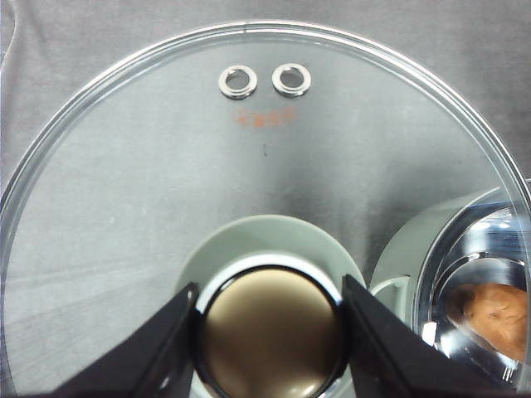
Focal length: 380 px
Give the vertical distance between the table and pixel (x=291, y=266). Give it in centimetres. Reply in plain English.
Its height is 32.8 cm.

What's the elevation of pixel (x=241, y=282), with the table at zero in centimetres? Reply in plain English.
Its height is 32.9 cm.

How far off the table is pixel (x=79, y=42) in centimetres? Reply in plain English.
It's 0.0 cm up.

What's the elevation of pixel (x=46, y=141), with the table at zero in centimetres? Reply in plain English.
Its height is 27.0 cm.

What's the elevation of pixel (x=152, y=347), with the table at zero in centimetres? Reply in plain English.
Its height is 34.7 cm.

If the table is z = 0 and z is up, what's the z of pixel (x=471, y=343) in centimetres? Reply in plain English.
Its height is 3.1 cm.

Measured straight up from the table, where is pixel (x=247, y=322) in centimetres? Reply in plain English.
It's 33.0 cm up.

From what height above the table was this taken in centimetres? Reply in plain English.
The camera is at 42.8 cm.

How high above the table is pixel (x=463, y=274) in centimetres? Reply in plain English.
It's 4.8 cm up.

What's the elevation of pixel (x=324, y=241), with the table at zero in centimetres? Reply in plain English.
Its height is 31.1 cm.

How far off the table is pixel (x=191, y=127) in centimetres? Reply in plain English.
It's 0.0 cm up.

